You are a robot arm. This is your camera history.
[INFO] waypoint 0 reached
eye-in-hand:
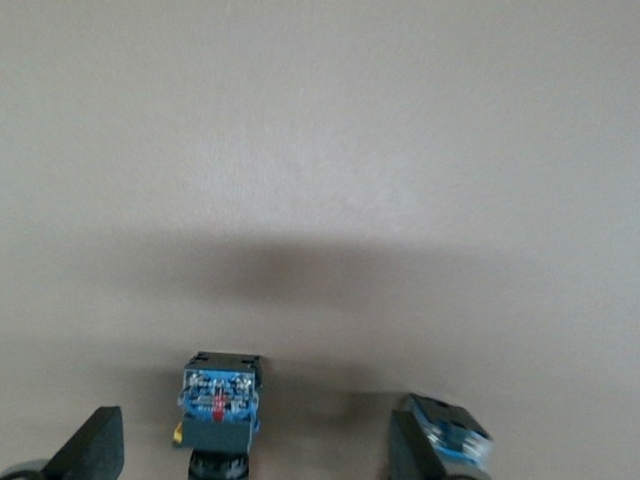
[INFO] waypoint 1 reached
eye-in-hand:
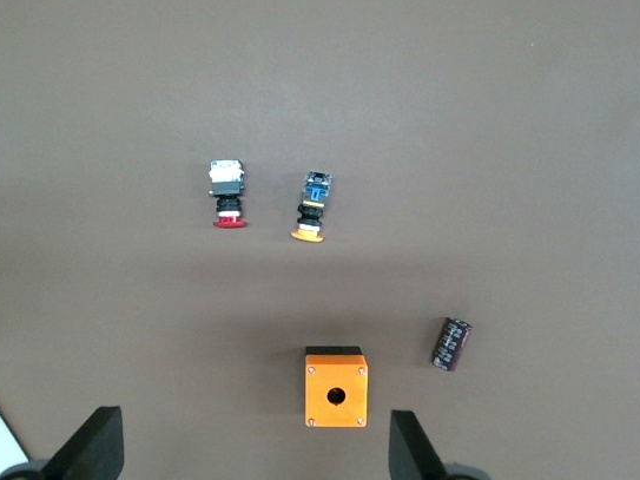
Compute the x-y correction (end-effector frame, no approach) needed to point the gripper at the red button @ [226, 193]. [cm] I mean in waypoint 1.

left: 6.0, then up: 8.8

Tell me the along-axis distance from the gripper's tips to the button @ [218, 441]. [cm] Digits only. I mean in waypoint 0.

4.2

